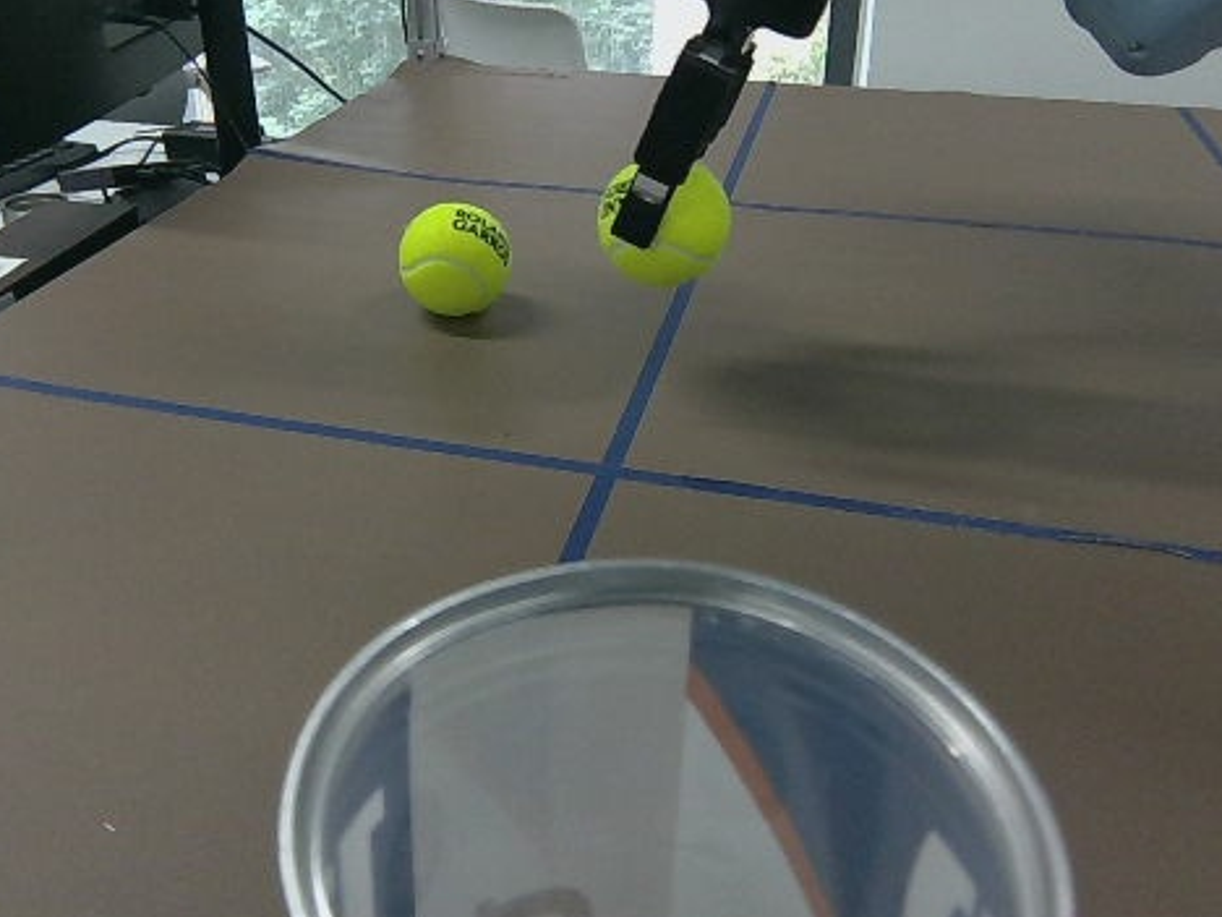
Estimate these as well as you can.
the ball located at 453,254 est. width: 6.5 centimeters.
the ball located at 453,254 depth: 71.0 centimeters.
